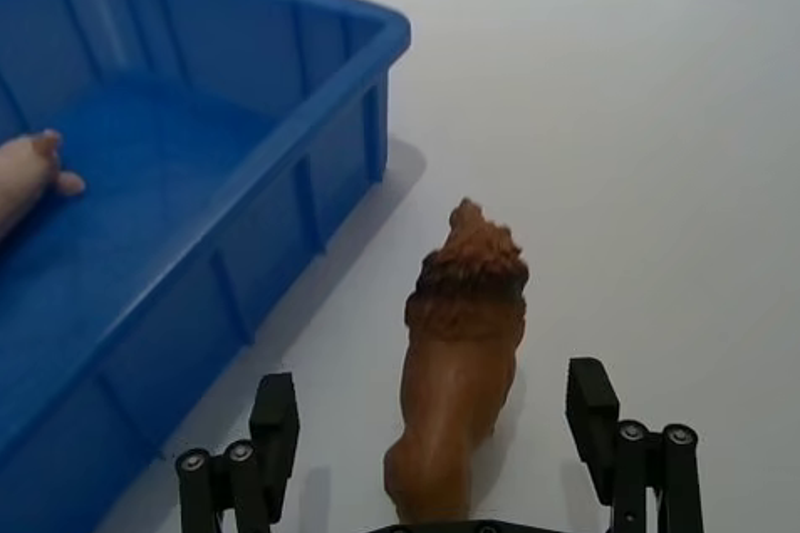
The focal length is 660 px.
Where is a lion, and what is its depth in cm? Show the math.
Pixel: (458, 351)
Opposite edges: (407, 357), (515, 371)
Apparent span = √((515 − 407)² + (371 − 357)²) = 109 px
True span ≈ 3.1 cm
Distance from the camera = focal length × true span / apparent span = 660 × 3.1 / 109 = 18.8 cm
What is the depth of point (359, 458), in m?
0.211
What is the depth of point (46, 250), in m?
0.261
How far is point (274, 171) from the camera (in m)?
0.200
